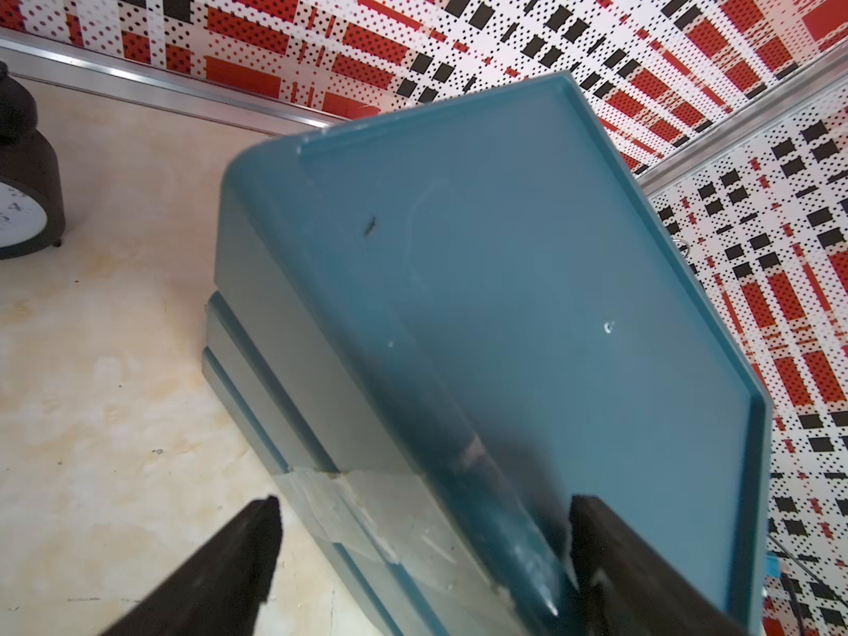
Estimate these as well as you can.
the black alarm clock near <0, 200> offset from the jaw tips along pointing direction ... 138 mm.
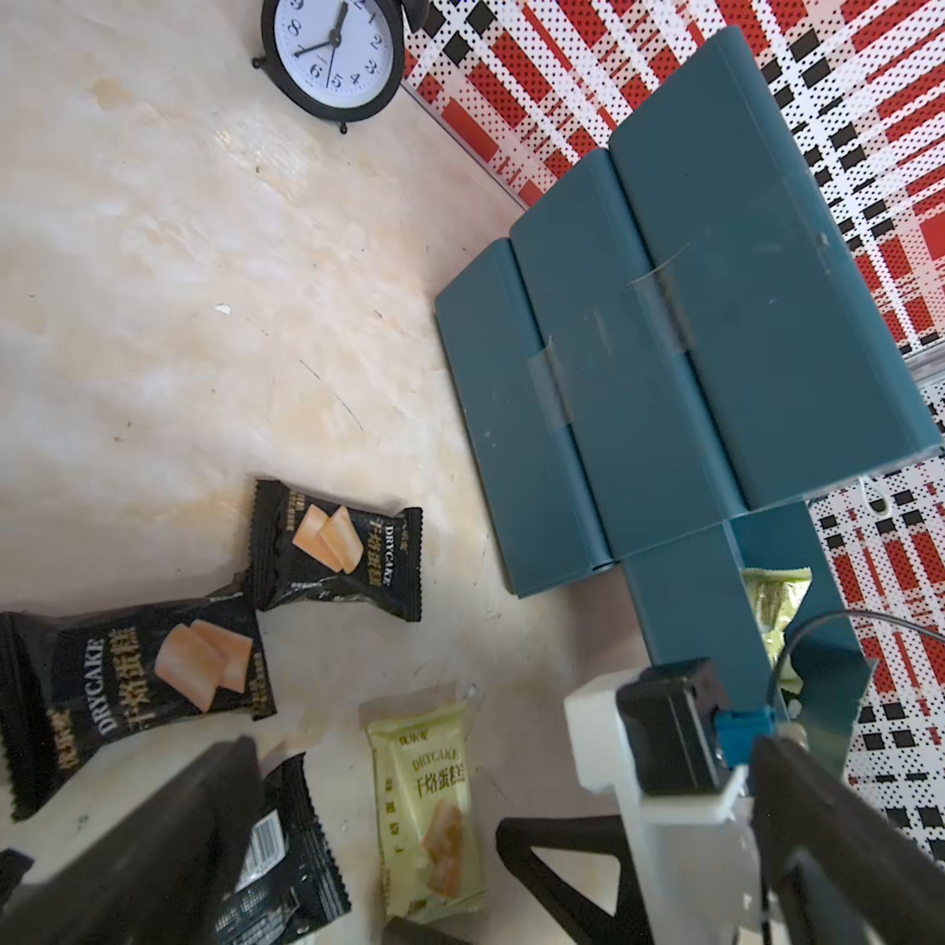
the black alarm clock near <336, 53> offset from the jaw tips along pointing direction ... 355 mm.
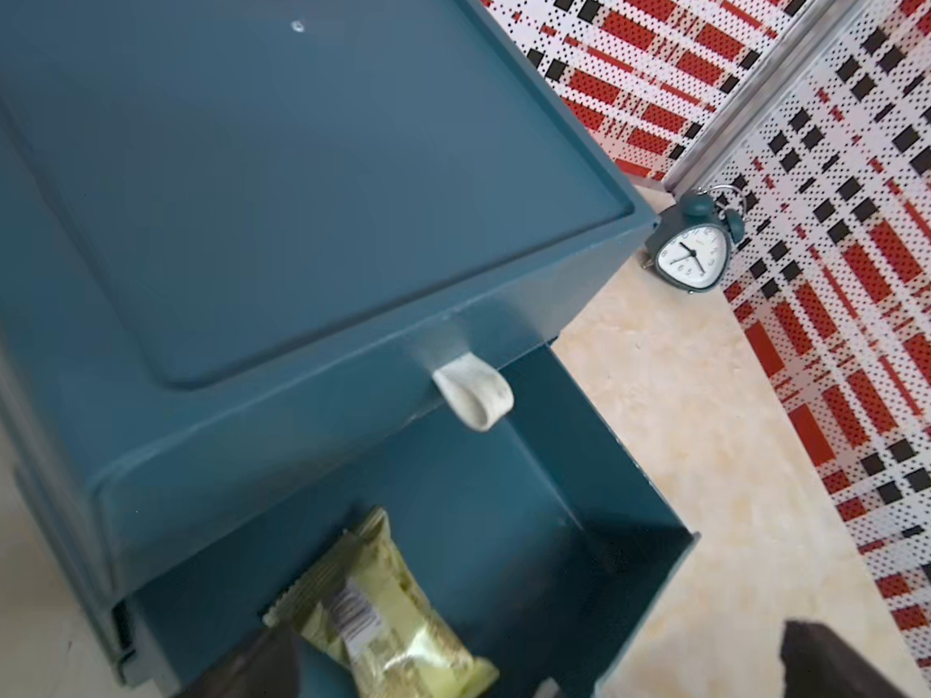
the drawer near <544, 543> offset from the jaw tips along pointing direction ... 146 mm.
